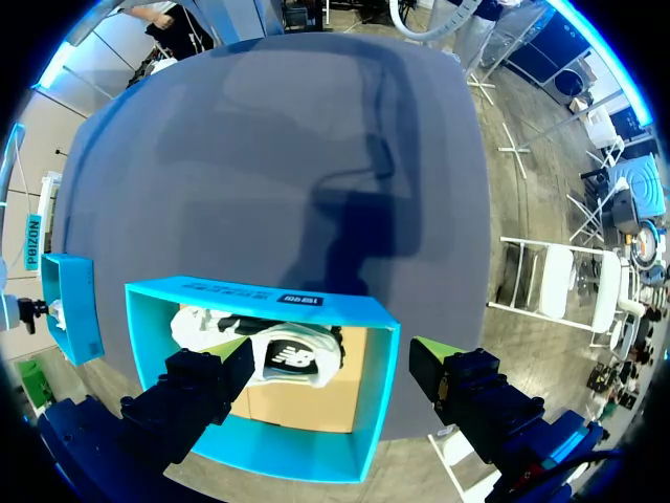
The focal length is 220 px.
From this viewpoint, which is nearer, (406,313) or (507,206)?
(406,313)

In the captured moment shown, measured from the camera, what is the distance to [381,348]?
0.822ft

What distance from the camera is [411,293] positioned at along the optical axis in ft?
1.161

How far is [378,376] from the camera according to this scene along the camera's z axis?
0.244m

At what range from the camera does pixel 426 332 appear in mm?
354

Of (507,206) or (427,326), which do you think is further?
(507,206)

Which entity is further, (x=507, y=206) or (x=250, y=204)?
(x=507, y=206)

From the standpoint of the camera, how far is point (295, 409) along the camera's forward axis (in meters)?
0.347

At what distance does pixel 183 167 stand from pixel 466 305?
62.2 centimetres

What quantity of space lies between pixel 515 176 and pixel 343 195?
162.9 centimetres

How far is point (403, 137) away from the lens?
0.354 m

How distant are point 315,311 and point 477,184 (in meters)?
0.386

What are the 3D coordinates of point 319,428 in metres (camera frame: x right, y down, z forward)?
(-0.027, 0.344, 0.346)

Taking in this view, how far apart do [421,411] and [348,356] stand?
0.222 m

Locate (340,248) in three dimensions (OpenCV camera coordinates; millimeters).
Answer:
(12, -12, 353)

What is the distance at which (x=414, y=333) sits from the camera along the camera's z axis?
0.354 m

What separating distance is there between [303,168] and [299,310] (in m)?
0.242

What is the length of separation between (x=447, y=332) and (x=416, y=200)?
247 mm

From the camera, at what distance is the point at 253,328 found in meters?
0.273

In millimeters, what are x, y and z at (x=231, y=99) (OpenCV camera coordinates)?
(-220, -340, 352)

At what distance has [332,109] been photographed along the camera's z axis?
0.353 m
